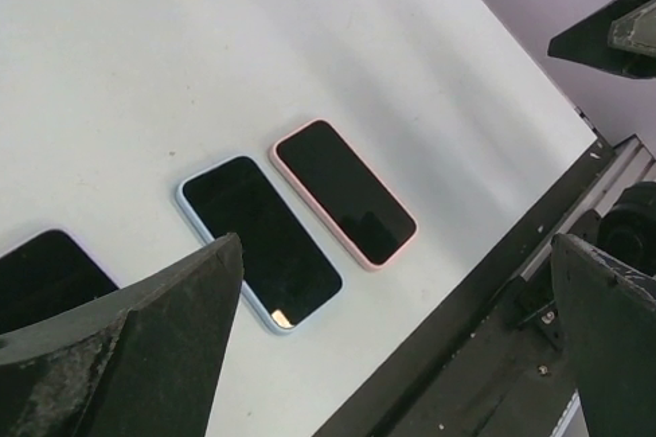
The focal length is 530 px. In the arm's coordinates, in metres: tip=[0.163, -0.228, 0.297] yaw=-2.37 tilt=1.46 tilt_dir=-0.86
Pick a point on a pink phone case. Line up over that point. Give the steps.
Pink phone case: pixel (281, 167)
Going straight down, the gripper lands at: (204, 405)
Gap right in the picture ≈ 0.029 m
Gap up in the picture ≈ 0.206 m
Picture right, in the arm's axes = (cos(yaw), sin(yaw)) = (cos(-2.37), sin(-2.37)) = (-0.717, -0.697)
Picture up, in the arm's axes = (-sin(yaw), cos(yaw)) = (0.697, -0.717)
Move = gap right * picture right + gap up * picture up = 0.029 * (-0.717, -0.697) + 0.206 * (0.697, -0.717) = (0.123, -0.168) m
Goal = tip + move = (0.163, -0.228) + (0.123, -0.168) = (0.286, -0.396) m
Length of the move = sqrt(0.123^2 + (-0.168)^2) = 0.208 m
Lined up before the move (within 0.02 m)? 0.208 >= 0.02, so no
